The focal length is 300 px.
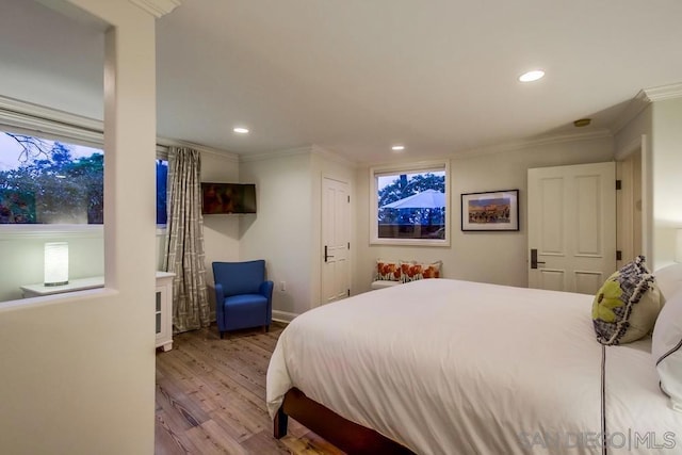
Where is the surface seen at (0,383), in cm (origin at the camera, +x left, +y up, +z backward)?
(111, -51, -99)

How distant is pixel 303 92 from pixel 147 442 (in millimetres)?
2347

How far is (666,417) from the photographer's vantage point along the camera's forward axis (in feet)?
2.85

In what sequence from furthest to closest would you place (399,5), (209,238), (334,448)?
1. (209,238)
2. (334,448)
3. (399,5)

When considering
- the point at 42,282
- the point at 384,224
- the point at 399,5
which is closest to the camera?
the point at 399,5

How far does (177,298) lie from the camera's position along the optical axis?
3668 mm

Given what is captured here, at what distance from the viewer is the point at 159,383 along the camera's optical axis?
247 centimetres

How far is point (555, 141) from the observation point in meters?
3.56

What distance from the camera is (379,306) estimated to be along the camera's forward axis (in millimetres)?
2000

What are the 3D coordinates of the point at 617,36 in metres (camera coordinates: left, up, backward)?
(-1.52, 1.05, -1.67)

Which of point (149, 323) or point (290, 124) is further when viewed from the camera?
point (290, 124)

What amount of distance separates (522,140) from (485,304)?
2560 millimetres

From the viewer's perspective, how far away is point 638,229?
122 inches

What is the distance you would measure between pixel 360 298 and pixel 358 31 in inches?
66.1

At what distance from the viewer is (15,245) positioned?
2.63 meters

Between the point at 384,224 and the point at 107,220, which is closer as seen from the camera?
the point at 107,220

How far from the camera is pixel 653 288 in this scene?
4.39 ft

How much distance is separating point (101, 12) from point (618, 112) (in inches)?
151

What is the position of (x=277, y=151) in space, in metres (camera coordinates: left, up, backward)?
(0.88, 1.05, -4.20)

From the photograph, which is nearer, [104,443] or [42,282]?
[104,443]

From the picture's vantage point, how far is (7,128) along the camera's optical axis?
261 cm

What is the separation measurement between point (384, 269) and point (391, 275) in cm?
15

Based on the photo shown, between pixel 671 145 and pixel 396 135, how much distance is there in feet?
7.44
